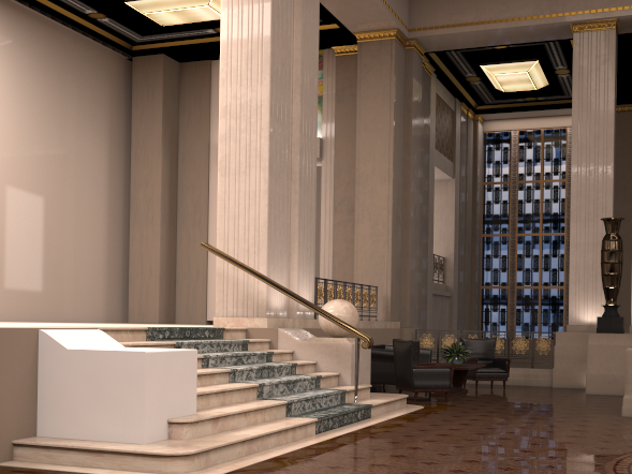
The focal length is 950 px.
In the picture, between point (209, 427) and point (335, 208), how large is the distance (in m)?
11.3

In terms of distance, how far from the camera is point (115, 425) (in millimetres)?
6703

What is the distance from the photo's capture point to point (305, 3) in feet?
43.0

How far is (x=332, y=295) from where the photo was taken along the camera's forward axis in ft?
47.9

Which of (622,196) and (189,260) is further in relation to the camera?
(622,196)

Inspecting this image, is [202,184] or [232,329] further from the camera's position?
[202,184]

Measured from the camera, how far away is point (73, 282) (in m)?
17.5

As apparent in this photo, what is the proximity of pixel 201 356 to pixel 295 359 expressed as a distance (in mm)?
2516

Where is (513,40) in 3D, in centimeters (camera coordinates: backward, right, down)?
(-1808, 364, -362)

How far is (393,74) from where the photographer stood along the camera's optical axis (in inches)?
686

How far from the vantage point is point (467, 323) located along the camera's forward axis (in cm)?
2356

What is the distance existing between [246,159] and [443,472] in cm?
619

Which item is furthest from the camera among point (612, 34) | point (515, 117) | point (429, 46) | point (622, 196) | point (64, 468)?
point (515, 117)

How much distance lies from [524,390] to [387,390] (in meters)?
2.34

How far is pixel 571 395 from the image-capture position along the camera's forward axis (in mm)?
14567

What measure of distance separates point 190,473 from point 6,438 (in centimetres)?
142

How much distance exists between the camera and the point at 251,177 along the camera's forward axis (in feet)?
38.9

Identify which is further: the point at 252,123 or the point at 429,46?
the point at 429,46

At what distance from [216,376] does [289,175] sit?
4.29 metres

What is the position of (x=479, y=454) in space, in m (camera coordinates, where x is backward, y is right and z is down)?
(-7.60, 1.32, 1.76)

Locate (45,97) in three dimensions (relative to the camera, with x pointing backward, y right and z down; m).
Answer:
(-16.84, -4.80, -2.48)

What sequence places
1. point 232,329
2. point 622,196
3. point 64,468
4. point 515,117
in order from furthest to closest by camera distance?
point 515,117, point 622,196, point 232,329, point 64,468

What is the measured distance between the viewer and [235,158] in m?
12.0
